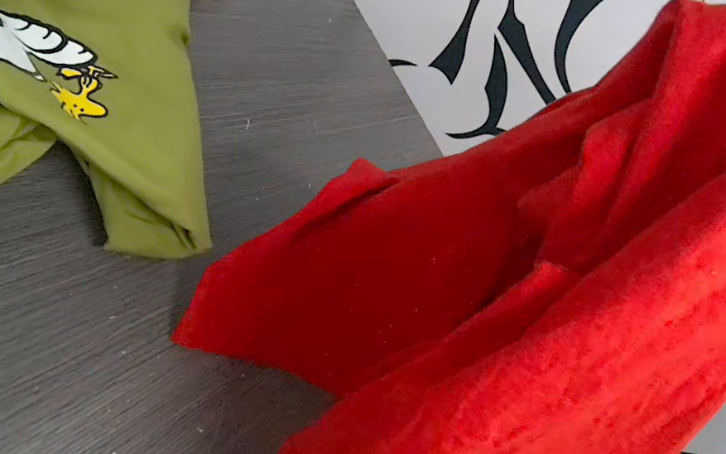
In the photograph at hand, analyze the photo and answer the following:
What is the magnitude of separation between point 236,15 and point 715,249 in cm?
46.8

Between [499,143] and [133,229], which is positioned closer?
[499,143]

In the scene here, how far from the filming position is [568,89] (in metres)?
0.715

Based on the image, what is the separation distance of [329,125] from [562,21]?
1.126 feet

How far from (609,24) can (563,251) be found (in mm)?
554

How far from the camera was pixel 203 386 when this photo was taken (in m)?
0.326

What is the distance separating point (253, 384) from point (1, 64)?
0.215 metres

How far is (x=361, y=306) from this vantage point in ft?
0.994

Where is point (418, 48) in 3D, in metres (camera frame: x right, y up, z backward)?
(0.080, 0.241, -0.803)

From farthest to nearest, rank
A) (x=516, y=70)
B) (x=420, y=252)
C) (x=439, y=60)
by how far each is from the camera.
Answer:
(x=439, y=60) → (x=516, y=70) → (x=420, y=252)

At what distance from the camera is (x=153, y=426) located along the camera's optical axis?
0.295m

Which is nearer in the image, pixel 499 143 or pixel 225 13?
pixel 499 143

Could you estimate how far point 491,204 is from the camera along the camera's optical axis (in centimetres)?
26.3

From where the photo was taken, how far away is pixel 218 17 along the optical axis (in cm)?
51.3

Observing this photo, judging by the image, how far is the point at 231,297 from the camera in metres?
0.318

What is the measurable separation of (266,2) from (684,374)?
0.523 meters

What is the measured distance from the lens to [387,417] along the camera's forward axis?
8.68 inches

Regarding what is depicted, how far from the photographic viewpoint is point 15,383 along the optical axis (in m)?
0.257

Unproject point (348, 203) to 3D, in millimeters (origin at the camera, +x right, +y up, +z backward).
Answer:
(-7, 12, -291)

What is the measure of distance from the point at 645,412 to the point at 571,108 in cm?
12.0

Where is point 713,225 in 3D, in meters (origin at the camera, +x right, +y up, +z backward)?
(0.121, 0.000, -0.193)

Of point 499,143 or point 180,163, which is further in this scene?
point 180,163

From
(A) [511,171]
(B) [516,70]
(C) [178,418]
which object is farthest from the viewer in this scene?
(B) [516,70]
